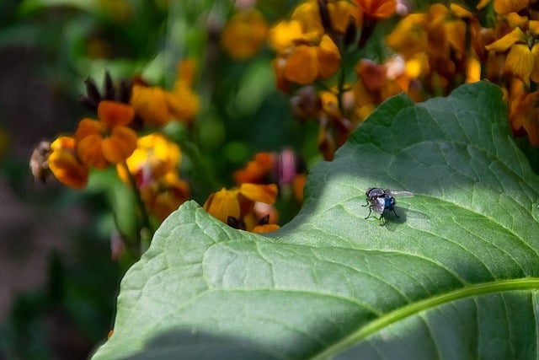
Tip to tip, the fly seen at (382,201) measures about 1.2 centimeters.
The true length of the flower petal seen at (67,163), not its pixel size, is 1.6 centimeters.
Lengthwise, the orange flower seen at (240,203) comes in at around 2.0 centimeters.
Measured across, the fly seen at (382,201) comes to 0.9 centimeters.
